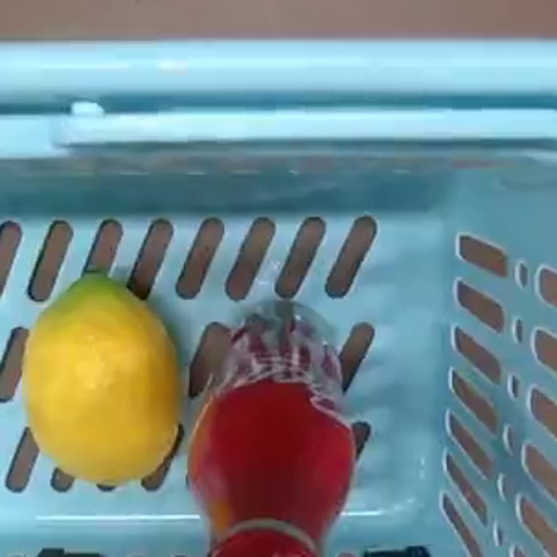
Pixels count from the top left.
- If the image were flipped top-to-bottom, would the red drink bottle at (271, 451) lie to the right or left of the yellow fruit at (102, 377)?
1) right
2) left
- 1
- To help someone find the yellow fruit at (102, 377), should I tell them to look right of the red drink bottle at (271, 451) in the image?
1) no
2) yes
- 1
